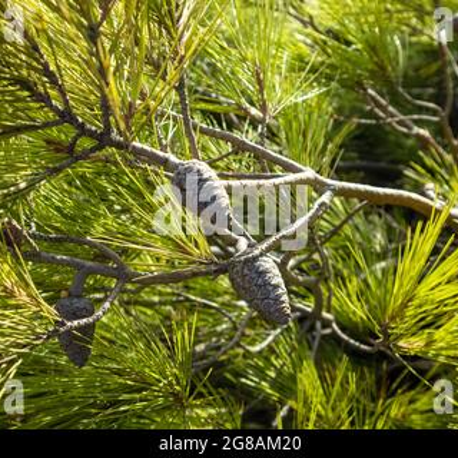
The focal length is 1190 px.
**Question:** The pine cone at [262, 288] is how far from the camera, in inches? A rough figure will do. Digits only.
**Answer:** 45

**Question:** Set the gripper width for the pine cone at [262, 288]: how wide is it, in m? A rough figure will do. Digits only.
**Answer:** 0.04

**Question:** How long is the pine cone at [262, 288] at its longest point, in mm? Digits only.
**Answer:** 73

